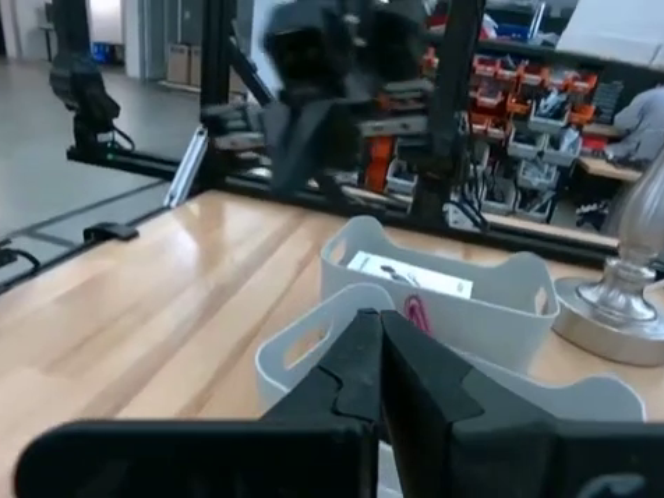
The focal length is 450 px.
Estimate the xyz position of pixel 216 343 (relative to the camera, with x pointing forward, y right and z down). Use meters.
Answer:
(0.385, -0.098, 0.081)

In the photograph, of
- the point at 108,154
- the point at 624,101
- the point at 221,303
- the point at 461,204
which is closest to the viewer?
the point at 221,303

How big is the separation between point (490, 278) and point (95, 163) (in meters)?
0.695

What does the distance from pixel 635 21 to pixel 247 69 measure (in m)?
0.510

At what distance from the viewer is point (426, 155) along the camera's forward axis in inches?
25.56

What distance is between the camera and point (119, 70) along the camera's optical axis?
5231 mm

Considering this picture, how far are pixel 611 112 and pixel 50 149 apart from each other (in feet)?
13.901

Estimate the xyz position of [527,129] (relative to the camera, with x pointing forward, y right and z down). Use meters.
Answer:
(2.007, 0.872, -0.533)

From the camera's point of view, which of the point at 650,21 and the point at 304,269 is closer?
the point at 650,21

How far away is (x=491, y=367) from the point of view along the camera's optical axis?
12.29 inches

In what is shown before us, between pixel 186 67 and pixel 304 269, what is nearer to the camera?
pixel 304 269

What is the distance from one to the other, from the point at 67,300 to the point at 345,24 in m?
0.339

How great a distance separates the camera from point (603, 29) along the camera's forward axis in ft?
1.181

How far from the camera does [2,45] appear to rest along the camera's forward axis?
5120mm

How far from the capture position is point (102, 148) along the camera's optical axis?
2.608 feet

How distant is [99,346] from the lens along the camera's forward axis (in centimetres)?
36.2

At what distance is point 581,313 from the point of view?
0.458 meters

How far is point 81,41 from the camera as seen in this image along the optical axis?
0.695 m

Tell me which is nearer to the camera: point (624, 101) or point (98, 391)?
point (98, 391)

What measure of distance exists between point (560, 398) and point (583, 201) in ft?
8.055

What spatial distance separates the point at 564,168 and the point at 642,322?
1.767 meters

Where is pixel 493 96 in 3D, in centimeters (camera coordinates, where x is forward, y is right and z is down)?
(210.5, 75.1, -70.8)

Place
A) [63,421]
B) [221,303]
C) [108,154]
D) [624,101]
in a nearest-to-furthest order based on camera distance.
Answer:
[63,421]
[221,303]
[108,154]
[624,101]
